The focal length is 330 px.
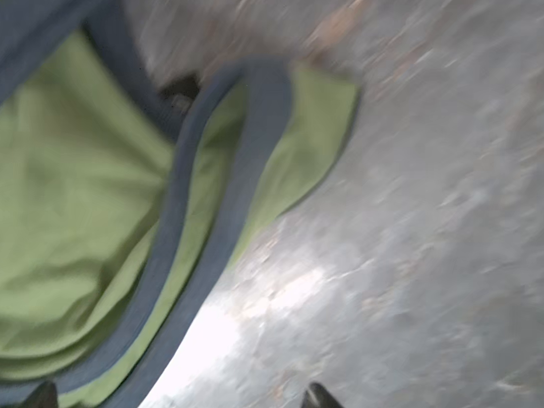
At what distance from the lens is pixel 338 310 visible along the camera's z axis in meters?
0.194

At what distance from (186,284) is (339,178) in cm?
9.1

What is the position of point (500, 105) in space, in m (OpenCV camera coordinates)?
(0.102, -0.043, 0.190)

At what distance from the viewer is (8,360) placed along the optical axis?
145 millimetres

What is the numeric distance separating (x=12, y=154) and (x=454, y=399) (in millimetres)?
269

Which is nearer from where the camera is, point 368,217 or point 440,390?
point 368,217

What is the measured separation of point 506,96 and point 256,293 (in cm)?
14.7

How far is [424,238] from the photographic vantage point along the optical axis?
19.7 centimetres

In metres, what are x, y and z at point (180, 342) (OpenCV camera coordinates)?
(-0.048, 0.068, 0.168)

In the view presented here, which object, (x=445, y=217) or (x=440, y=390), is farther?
(x=440, y=390)

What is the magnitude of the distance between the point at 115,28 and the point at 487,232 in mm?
206

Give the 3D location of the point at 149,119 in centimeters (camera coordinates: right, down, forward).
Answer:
(-5.8, -3.7, 14.8)

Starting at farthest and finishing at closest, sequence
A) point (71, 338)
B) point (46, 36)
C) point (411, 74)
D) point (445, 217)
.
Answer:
1. point (445, 217)
2. point (411, 74)
3. point (71, 338)
4. point (46, 36)

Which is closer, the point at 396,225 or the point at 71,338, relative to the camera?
the point at 71,338

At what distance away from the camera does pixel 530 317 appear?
0.723 ft

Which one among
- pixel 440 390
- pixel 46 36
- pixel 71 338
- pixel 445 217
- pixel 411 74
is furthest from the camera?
pixel 440 390

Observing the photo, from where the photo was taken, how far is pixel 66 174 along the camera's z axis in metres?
0.138

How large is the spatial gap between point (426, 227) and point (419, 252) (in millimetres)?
13

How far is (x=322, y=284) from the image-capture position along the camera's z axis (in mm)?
189

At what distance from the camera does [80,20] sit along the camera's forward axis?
13.0 centimetres

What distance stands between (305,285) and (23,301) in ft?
0.480

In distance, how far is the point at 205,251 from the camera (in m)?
0.158

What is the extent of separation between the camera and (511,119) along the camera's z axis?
0.635 feet
